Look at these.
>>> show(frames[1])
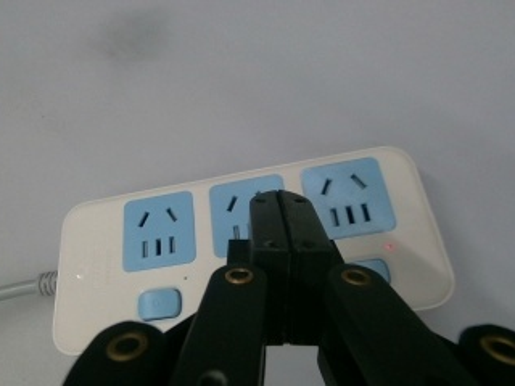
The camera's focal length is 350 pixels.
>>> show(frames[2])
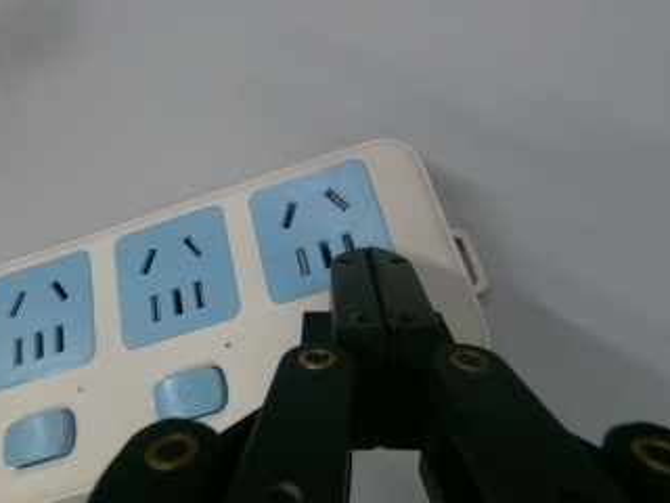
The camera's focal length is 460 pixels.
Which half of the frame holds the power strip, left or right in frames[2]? left
